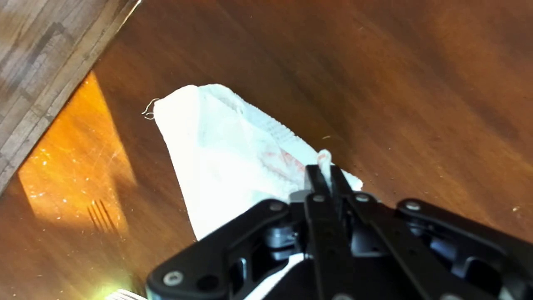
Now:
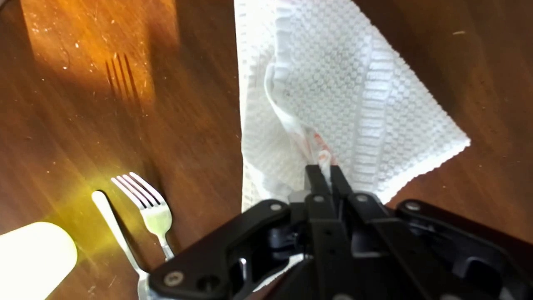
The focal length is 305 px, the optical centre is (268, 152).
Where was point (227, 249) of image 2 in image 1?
on the gripper
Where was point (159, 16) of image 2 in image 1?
[119, 168]
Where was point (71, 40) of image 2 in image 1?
[59, 197]
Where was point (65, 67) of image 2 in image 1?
[58, 218]
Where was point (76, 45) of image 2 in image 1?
[64, 200]
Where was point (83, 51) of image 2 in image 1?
[70, 203]
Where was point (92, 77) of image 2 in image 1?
[79, 220]
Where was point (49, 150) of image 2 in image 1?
[56, 282]
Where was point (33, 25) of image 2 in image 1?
[31, 193]
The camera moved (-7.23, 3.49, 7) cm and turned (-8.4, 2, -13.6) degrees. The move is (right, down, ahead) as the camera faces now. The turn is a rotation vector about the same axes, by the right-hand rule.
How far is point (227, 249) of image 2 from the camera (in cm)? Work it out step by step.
In image 1: it moves with the camera, so can't triangulate
Estimated depth ≈ 9.6 cm
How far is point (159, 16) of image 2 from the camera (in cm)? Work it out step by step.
In image 1: (119, 168)
Lens distortion: small
Corrected for the turn = (119, 168) rotated by (8.4, -2, 13.6) degrees = (110, 86)
Disparity in y = 86 - 16 = 70 px
Pixels from centre = 86 - 152 = -66 px
Depth = (focal length × move down - pixels from centre × move ahead) / disparity = (305 × 3.49 - (-66) × 7) / 70 = (1064.45 - (-462)) / 70 = 1526.45 / 70 = 21.8 cm
